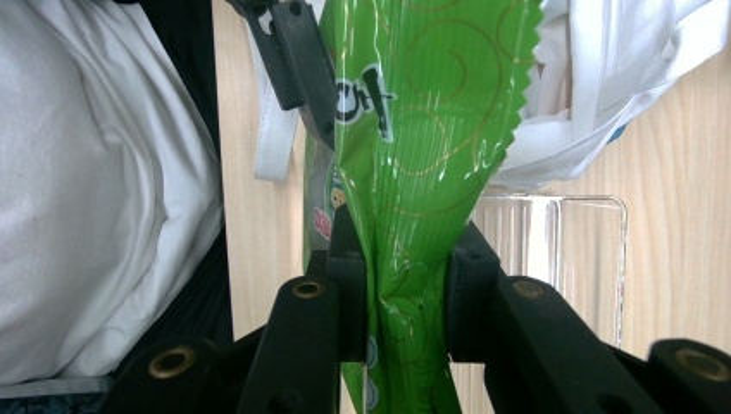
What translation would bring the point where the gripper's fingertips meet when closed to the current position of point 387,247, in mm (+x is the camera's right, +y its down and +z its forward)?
(-4, 2, -34)

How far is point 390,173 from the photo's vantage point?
74 millimetres

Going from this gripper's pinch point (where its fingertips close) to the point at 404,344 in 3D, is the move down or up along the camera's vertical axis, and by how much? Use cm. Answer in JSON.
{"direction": "down", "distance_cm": 2.3}

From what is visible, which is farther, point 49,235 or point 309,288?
point 49,235

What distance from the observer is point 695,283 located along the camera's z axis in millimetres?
302

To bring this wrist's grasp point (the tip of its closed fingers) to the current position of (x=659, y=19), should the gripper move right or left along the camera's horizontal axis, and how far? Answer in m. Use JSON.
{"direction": "right", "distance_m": 0.154}

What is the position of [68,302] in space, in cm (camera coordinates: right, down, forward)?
(-25.1, 8.1, 31.4)

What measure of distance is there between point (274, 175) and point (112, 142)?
0.166 meters

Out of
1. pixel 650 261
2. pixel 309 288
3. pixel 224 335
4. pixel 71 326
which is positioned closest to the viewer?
pixel 309 288

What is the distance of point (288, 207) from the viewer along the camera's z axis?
0.315 m

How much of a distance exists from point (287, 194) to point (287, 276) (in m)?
0.070

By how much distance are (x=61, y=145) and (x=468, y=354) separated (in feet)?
1.102

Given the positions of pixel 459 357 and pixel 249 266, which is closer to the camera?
pixel 459 357

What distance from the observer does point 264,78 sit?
0.992 feet

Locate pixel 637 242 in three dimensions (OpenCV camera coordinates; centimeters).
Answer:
(22.1, 2.9, 30.2)

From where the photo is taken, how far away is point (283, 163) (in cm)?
26.0

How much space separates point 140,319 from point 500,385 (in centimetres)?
39.3

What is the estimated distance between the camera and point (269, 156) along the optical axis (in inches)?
10.03

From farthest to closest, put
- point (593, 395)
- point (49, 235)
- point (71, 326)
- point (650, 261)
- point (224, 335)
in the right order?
point (224, 335) → point (71, 326) → point (650, 261) → point (49, 235) → point (593, 395)

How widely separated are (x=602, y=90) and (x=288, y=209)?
0.237m

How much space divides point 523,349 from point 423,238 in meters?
0.027

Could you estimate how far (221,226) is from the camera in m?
0.389

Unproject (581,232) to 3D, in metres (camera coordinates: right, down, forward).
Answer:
(0.177, 0.021, 0.304)

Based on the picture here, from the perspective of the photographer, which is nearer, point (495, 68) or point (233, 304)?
point (495, 68)

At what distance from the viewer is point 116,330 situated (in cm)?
36.3

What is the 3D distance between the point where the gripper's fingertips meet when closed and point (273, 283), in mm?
233

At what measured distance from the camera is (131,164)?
1.080 ft
